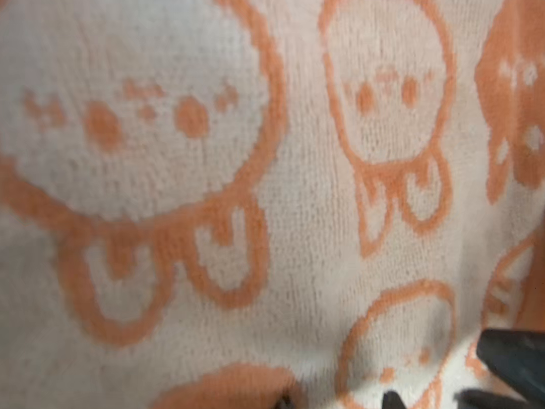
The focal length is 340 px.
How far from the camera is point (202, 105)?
7.0cm

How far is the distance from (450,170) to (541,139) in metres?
0.05

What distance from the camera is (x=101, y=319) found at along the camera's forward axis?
0.07m

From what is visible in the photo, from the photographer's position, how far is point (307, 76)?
0.08m

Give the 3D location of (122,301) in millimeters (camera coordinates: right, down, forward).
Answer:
(-27, 17, 70)

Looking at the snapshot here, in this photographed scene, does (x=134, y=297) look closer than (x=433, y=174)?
Yes

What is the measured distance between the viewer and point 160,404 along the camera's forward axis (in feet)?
0.25

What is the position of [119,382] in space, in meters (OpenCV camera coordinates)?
(-0.029, 0.032, 0.072)

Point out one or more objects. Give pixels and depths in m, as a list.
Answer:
- bunny towel [230,169]: 0.073 m

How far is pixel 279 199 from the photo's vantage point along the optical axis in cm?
7.7

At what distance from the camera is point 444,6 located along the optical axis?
0.09 m

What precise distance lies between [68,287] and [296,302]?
0.04 metres

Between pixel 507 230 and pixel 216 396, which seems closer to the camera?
pixel 216 396

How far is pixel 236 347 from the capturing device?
79 millimetres

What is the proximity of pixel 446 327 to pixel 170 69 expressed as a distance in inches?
4.25

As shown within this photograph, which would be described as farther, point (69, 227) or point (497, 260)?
point (497, 260)

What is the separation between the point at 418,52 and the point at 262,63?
4.3cm

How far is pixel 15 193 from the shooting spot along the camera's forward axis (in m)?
0.06
